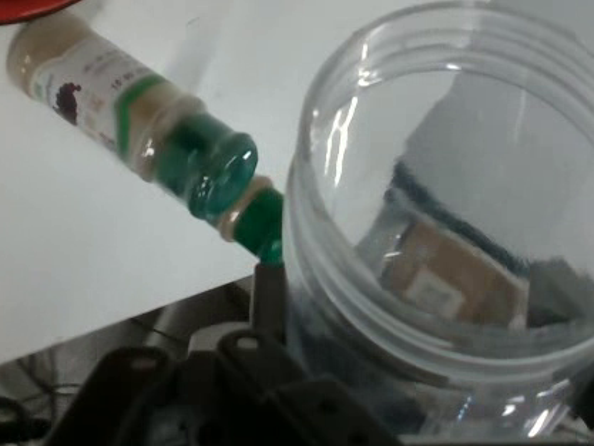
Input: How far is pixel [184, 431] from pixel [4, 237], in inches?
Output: 11.4in
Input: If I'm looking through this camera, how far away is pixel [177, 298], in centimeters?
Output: 61.0cm
